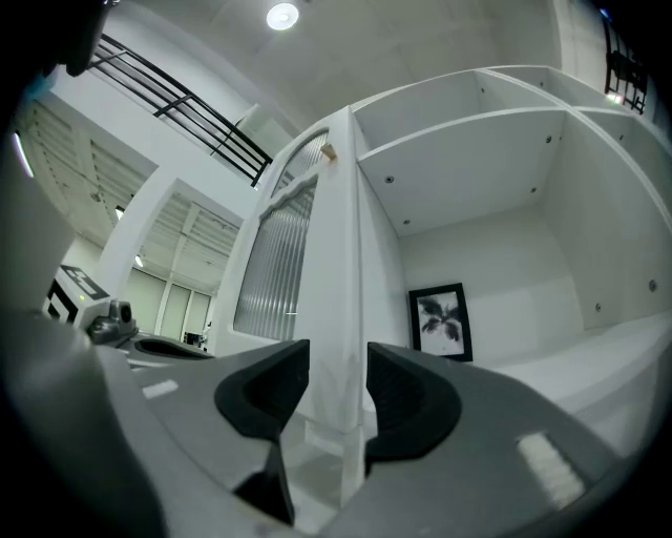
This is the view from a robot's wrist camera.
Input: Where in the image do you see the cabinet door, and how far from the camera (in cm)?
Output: [334, 263], 14 cm
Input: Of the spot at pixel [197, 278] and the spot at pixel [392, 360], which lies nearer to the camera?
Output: The spot at pixel [392, 360].
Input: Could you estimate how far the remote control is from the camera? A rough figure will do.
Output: No remote control in view.
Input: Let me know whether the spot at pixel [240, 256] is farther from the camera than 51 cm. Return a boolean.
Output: False
